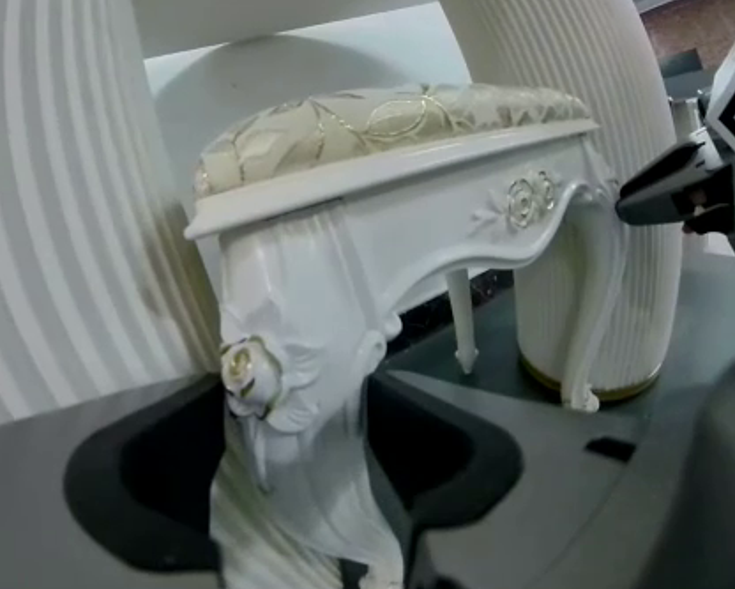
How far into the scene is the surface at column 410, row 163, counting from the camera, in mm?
90 mm, roughly.

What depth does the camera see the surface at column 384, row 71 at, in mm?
It's roughly 464 mm from the lens.

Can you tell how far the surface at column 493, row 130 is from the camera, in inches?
Roughly 4.6 in.

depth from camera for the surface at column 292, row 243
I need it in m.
The camera is 0.075 m from the surface at column 292, row 243.

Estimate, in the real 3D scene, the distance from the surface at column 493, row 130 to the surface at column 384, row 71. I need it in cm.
My estimate is 52.5 cm.

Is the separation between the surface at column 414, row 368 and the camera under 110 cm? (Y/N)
Y

